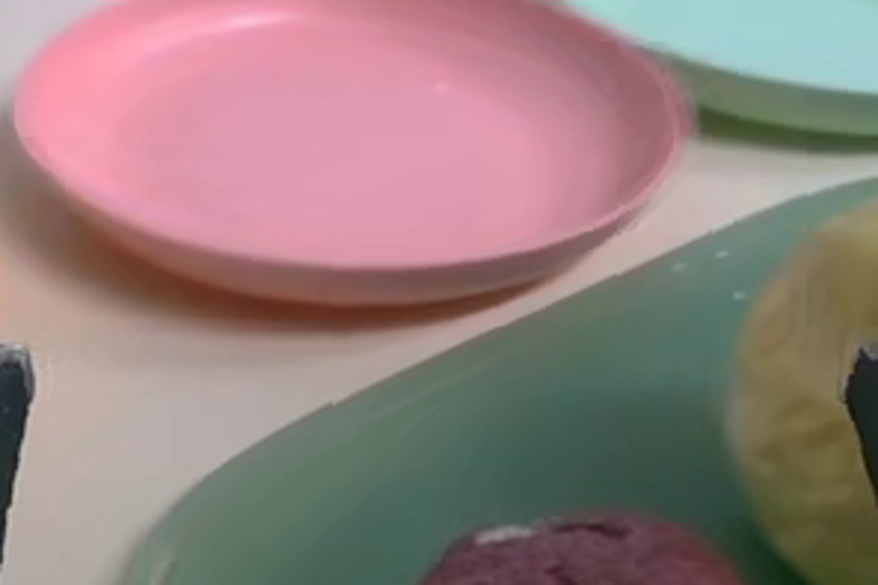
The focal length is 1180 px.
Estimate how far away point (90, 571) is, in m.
0.213
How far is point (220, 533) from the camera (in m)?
0.220
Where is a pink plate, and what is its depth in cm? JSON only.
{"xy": [351, 123], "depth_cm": 36.2}
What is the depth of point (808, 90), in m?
0.348
